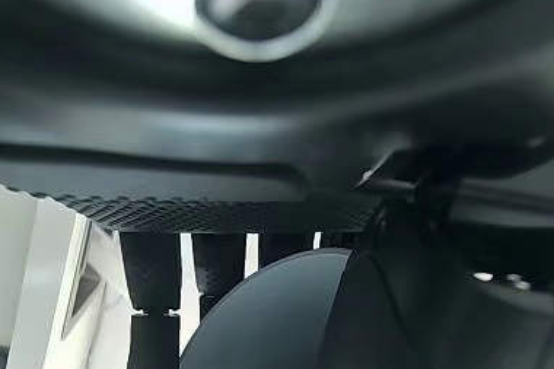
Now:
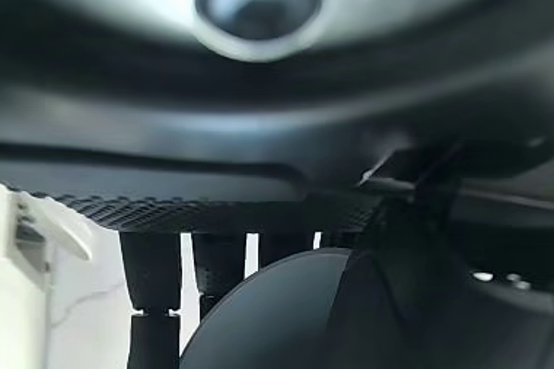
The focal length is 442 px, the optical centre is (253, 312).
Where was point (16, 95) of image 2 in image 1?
on the gripper
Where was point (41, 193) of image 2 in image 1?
on the gripper
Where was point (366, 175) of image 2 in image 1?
on the gripper
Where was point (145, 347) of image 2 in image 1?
on the gripper
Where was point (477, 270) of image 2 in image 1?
on the gripper
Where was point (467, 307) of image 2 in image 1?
on the gripper
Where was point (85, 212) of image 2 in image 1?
on the gripper
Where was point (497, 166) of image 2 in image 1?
on the gripper
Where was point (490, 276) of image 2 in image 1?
on the gripper
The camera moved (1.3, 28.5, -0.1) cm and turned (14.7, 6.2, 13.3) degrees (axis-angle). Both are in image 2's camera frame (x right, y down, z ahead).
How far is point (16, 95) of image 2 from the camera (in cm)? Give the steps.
Match in image 1: it moves with the camera, so can't triangulate
Estimated depth ≈ 5.2 cm
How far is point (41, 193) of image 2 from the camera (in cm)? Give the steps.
Match in image 1: it moves with the camera, so can't triangulate
Estimated depth ≈ 7.1 cm
